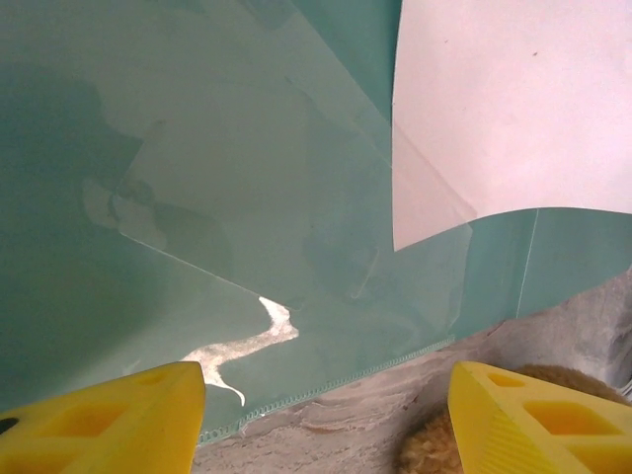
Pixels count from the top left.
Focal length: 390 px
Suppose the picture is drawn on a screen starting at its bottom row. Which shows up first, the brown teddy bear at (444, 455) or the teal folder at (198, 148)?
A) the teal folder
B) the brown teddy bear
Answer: B
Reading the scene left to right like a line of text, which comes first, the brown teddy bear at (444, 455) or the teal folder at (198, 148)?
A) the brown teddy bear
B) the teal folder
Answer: B
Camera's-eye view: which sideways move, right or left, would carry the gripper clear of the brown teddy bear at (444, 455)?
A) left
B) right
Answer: A
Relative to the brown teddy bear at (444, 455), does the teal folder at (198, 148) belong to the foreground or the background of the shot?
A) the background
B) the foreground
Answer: B
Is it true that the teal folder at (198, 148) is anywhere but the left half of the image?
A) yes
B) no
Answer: B
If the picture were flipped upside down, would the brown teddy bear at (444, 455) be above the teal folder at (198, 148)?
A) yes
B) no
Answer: A
